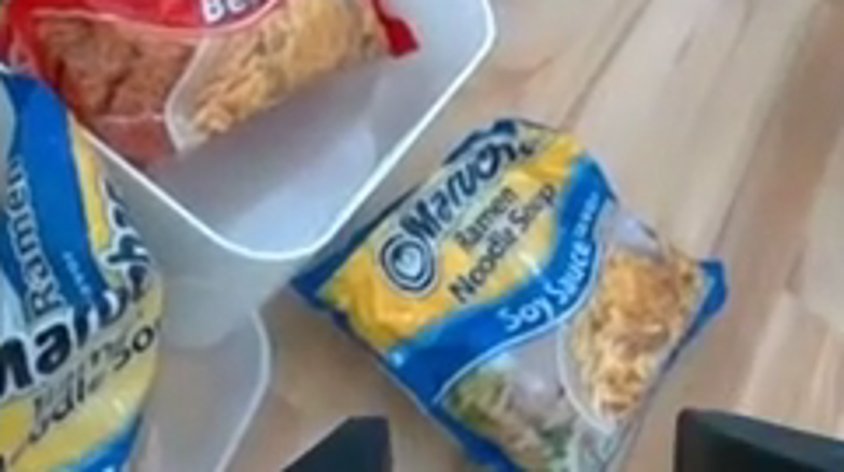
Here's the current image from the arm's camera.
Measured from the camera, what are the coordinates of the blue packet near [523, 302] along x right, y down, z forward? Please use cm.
3.2, 1.0, 38.1
